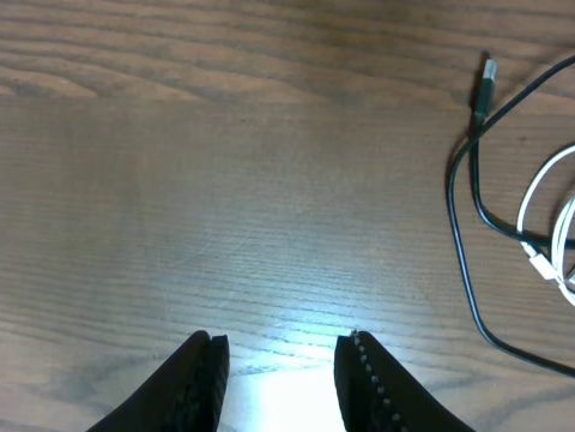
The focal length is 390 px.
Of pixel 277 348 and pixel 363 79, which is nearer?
pixel 363 79

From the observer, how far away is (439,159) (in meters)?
0.258

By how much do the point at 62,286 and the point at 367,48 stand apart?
27.1cm

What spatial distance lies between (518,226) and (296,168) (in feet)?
0.500

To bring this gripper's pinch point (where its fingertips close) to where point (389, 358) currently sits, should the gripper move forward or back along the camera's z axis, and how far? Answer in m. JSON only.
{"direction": "back", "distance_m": 0.017}

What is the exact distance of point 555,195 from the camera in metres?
0.256

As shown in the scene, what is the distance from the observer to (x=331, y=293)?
271 millimetres

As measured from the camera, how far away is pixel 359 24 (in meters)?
0.252

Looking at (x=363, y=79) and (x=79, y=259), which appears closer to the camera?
(x=363, y=79)

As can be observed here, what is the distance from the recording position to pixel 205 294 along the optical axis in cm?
27.5

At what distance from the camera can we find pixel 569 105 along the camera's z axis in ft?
0.822

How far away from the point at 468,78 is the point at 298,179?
0.128 m

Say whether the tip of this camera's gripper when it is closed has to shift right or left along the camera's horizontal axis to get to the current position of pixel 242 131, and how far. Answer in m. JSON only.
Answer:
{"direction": "left", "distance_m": 0.028}

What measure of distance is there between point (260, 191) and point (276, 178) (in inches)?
0.55

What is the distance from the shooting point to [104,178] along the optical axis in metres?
0.271

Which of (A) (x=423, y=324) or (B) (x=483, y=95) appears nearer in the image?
(B) (x=483, y=95)

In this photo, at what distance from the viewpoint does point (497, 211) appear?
25.9 centimetres

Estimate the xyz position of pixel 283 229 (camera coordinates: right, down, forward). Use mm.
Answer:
(-3, 9, 268)

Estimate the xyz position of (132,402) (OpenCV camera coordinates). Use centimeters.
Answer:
(-2.5, 3.0, 6.2)

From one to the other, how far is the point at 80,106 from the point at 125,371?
0.634 feet

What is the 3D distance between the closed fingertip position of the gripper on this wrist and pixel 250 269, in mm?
178

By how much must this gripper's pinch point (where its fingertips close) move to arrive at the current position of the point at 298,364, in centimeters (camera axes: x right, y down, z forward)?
(1.0, 7.1, 18.2)

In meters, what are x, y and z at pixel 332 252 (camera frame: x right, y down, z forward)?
(0.031, 0.025, 0.268)

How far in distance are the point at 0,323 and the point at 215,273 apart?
170 millimetres

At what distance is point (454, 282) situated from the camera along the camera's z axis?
26.5 centimetres
